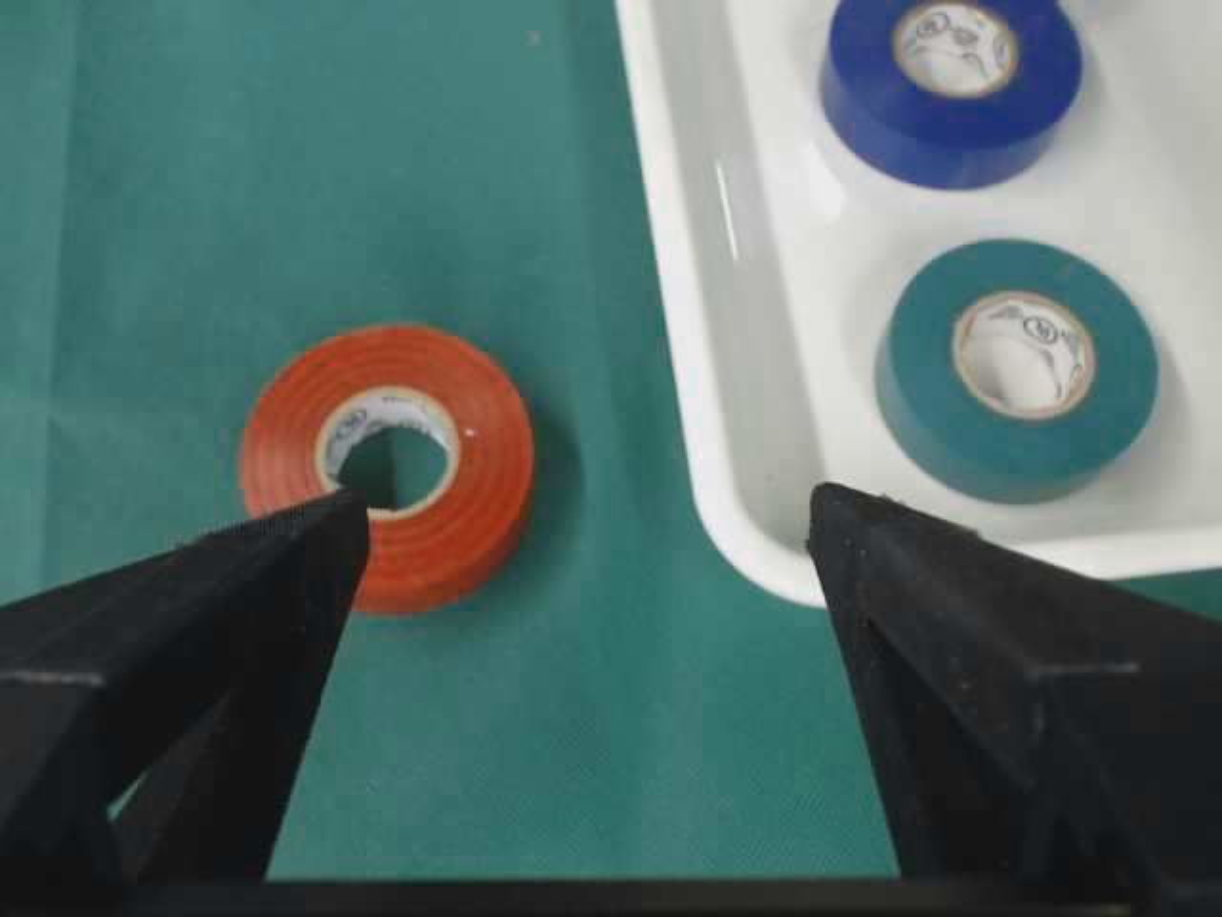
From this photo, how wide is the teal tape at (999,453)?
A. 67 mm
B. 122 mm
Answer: A.
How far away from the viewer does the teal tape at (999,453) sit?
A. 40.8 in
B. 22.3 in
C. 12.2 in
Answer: C.
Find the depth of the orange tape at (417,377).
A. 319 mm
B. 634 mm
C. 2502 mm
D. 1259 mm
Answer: A.
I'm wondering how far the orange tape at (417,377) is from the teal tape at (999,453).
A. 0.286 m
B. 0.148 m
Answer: B.
